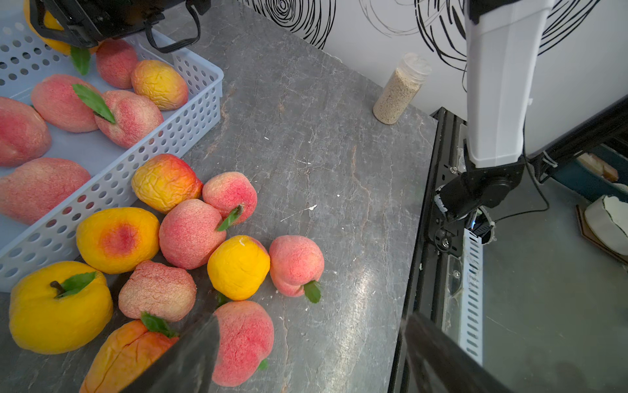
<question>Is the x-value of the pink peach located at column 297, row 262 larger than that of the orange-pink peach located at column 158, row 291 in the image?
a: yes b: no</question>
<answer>a</answer>
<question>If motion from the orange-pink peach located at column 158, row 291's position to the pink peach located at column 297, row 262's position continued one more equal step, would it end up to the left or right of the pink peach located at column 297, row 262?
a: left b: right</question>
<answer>b</answer>
